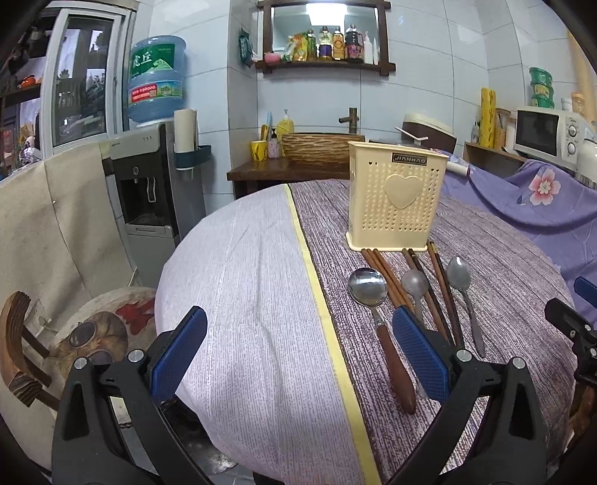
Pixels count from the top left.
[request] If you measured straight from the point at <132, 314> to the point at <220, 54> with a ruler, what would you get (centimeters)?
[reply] 101.3 cm
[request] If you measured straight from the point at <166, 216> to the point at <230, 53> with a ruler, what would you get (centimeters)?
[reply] 75.9 cm
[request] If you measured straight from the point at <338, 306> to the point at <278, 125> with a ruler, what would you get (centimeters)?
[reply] 115.2 cm
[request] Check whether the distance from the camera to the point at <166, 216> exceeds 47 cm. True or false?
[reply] true
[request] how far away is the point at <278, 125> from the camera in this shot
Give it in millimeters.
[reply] 1138 mm
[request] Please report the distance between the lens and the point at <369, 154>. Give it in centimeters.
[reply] 26.5 cm
